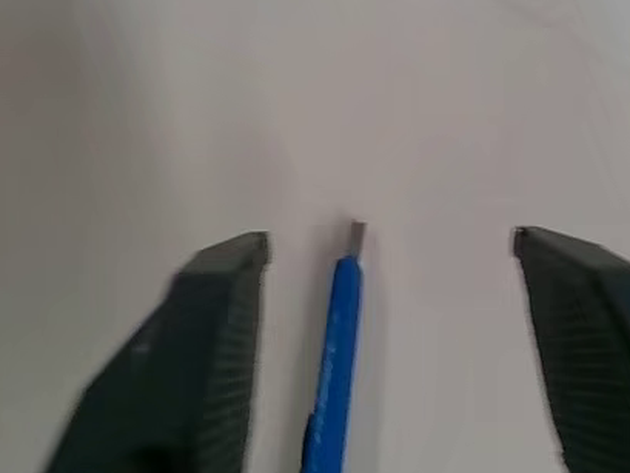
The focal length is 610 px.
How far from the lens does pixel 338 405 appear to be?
168 millimetres

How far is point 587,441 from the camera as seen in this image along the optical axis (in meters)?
0.073

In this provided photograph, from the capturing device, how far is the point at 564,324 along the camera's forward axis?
0.263ft

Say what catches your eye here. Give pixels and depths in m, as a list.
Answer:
- cutter (331, 402): 0.168 m

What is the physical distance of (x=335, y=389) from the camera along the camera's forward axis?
17.0 centimetres

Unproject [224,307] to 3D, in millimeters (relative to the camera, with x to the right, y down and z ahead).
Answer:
(-10, 8, 73)

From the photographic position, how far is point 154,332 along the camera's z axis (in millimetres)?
71

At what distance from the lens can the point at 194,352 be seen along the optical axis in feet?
0.221

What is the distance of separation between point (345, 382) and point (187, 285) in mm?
102

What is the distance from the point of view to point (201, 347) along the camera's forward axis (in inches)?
2.67

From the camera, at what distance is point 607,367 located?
0.067 meters

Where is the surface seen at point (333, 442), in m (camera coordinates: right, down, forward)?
(0.005, 0.055, 0.164)
